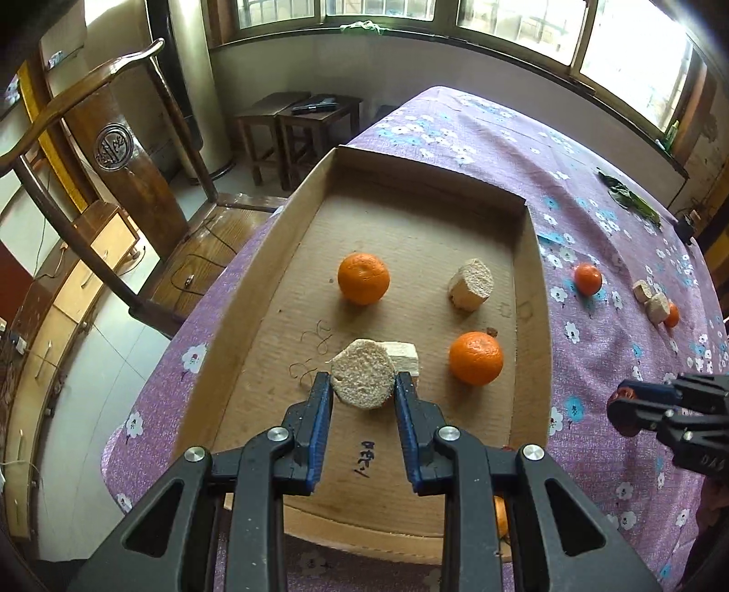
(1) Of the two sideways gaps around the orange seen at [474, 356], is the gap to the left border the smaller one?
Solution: no
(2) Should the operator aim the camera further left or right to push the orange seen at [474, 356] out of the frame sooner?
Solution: left
